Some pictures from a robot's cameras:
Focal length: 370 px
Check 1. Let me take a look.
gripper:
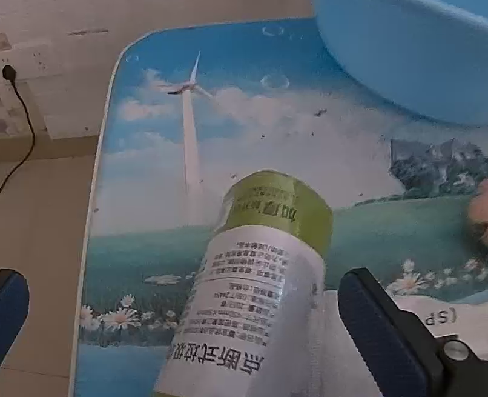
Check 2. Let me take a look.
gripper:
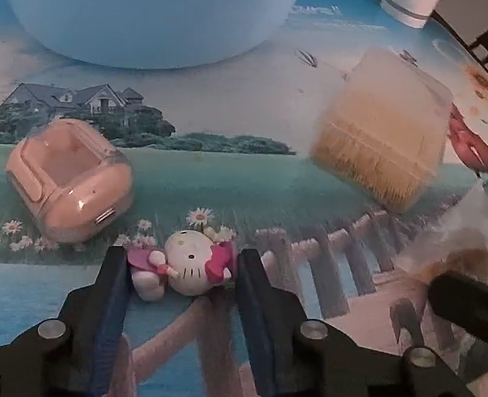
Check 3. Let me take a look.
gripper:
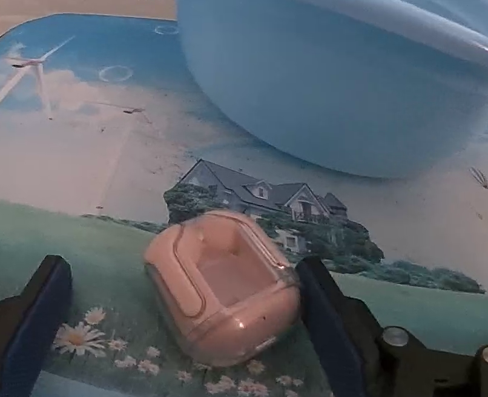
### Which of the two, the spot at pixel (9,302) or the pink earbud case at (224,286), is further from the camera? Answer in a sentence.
I think the pink earbud case at (224,286).

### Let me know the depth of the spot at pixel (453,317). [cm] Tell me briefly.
Looks like 14 cm.

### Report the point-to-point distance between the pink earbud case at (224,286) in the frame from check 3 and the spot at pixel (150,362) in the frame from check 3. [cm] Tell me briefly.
About 4 cm.

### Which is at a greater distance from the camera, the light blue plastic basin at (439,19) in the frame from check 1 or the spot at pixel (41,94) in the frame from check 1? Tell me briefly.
the spot at pixel (41,94) in the frame from check 1

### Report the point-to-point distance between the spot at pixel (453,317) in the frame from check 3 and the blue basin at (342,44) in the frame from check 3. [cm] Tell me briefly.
Best guess: 12 cm.

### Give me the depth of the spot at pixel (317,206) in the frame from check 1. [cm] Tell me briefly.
Approximately 15 cm.

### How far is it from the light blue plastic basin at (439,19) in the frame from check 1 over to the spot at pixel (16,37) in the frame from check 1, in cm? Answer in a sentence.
It's about 81 cm.

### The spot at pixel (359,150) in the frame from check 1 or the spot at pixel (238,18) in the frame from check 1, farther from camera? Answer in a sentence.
The spot at pixel (238,18) in the frame from check 1 is the more distant one.

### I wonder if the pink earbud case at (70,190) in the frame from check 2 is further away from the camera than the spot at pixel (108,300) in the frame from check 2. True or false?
True.

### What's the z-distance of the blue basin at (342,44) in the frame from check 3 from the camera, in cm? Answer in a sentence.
I'd say 11 cm.

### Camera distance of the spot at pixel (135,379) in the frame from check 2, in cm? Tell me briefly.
11 cm, roughly.

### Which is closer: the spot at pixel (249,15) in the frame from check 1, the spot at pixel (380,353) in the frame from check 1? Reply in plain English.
Going with the spot at pixel (380,353) in the frame from check 1.

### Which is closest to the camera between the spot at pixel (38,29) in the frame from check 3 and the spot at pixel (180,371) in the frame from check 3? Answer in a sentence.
The nearer one is the spot at pixel (180,371) in the frame from check 3.

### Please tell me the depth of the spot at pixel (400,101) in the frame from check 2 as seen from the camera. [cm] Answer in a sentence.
I'd say 18 cm.

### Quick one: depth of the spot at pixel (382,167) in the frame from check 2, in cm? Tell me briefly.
Roughly 17 cm from the viewpoint.

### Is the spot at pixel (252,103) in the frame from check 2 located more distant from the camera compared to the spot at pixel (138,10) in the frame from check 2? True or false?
True.

